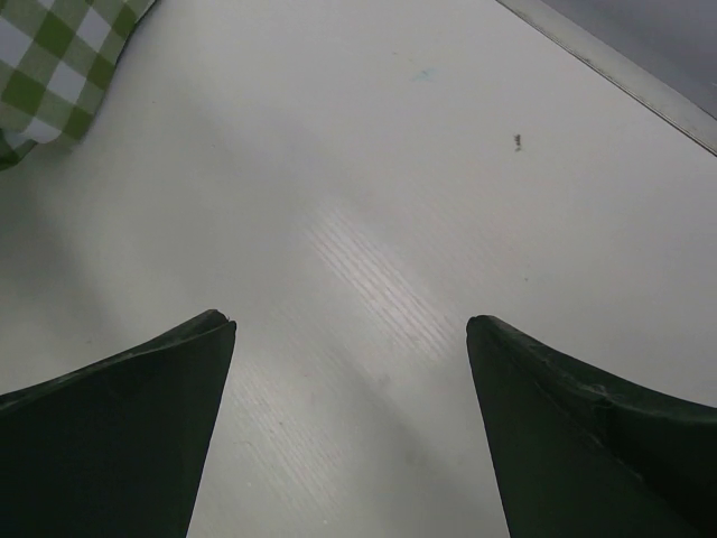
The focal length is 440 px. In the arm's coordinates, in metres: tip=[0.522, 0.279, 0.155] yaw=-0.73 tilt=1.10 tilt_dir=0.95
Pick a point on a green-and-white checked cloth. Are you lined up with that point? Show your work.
Green-and-white checked cloth: at (61, 45)
Spot straight below the gripper: (393, 345)
Offset right in the picture: about -0.224 m
Offset up in the picture: about 0.206 m
Picture right, in the arm's axes = (cos(yaw), sin(yaw)) = (cos(-0.73), sin(-0.73)) = (0.745, -0.667)
Picture up, in the arm's axes = (-sin(yaw), cos(yaw)) = (0.667, 0.745)
Move = offset right * picture right + offset up * picture up = -0.224 * (0.745, -0.667) + 0.206 * (0.667, 0.745) = (-0.029, 0.303) m
Target = tip + move = (0.522, 0.279) + (-0.029, 0.303) = (0.493, 0.582) m
Distance to move = sqrt((-0.029)^2 + 0.303^2) = 0.304 m
Lined up (within 0.02 m)? 0.304 >= 0.02, so no
